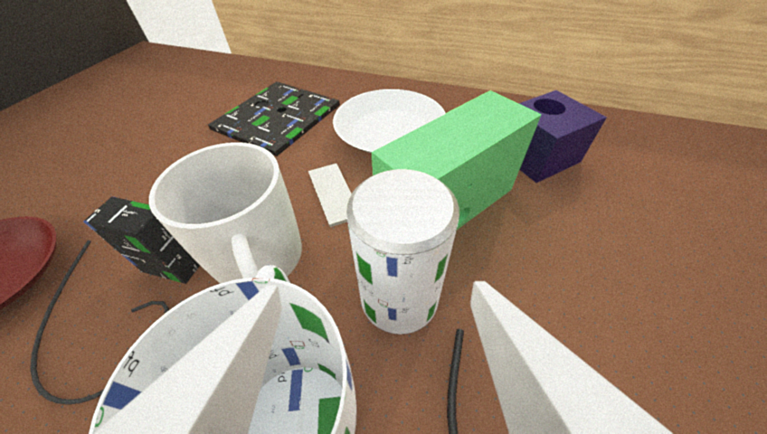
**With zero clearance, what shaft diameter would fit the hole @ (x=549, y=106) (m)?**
0.034 m

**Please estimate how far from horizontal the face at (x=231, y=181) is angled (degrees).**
89°

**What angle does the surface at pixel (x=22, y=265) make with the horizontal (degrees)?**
0°

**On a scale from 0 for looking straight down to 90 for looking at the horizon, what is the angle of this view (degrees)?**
40°

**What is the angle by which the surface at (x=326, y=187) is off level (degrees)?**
0°

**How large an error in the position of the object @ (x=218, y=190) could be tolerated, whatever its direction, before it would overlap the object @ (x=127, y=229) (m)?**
0.005 m

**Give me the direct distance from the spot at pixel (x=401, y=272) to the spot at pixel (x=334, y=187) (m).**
0.204 m

